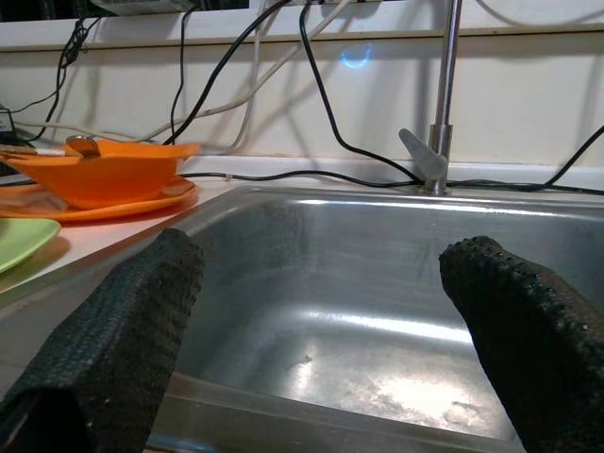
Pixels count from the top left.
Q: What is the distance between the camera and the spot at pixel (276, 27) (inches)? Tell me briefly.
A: Roughly 20.5 inches.
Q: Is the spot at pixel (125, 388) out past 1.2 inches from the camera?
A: Yep
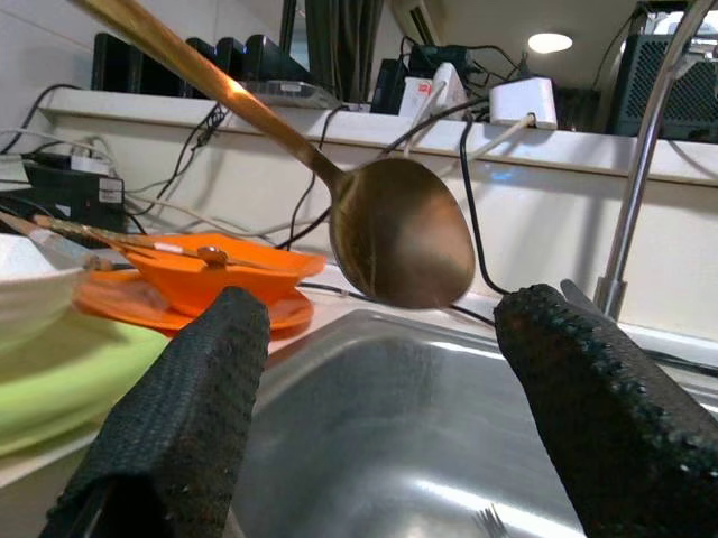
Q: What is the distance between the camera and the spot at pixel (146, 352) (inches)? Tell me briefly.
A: Roughly 11.4 inches.
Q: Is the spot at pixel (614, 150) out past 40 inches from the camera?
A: Nope
